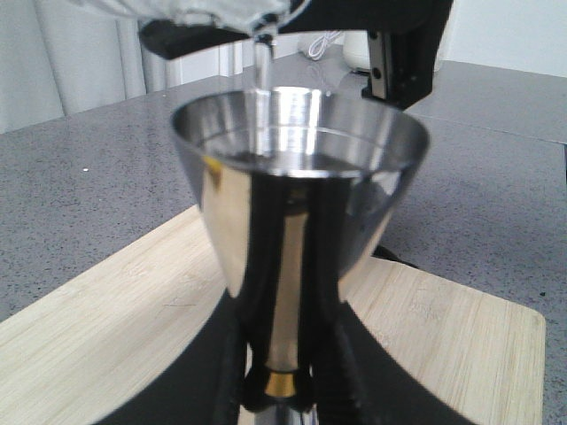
Operator: What's the depth to point (36, 324)?
Robot: around 254 mm
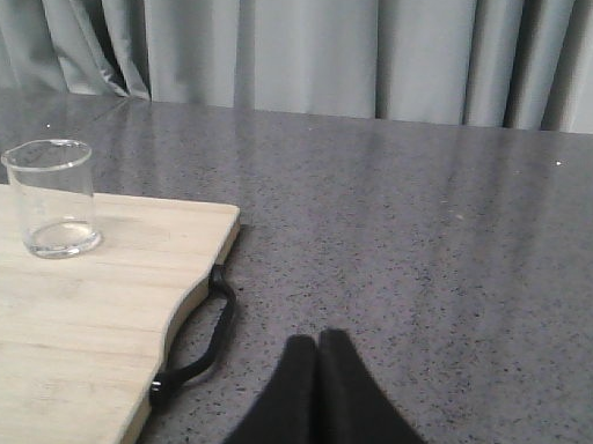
Operator: What's the depth to point (564, 73)?
Robot: around 673 mm
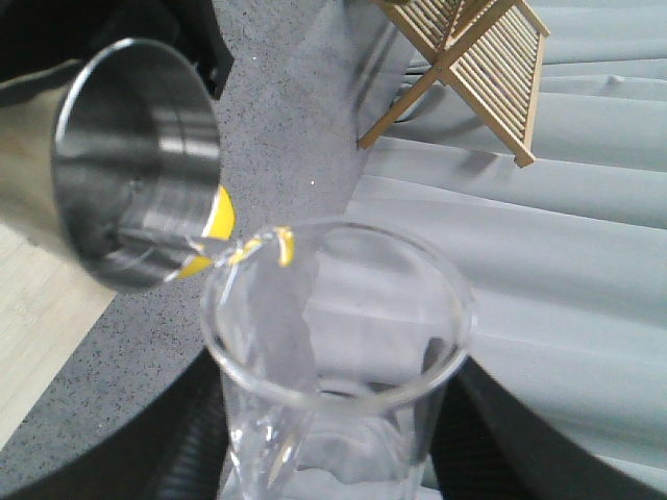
Operator: What's the depth to point (280, 250)?
Robot: around 112 mm
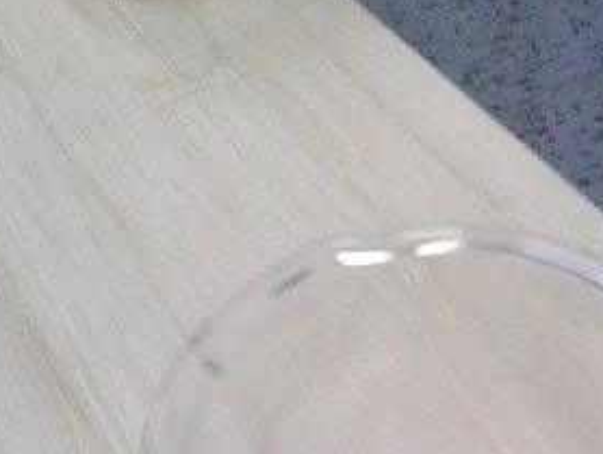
Operator: What's the depth to point (530, 235)?
Robot: around 184 mm
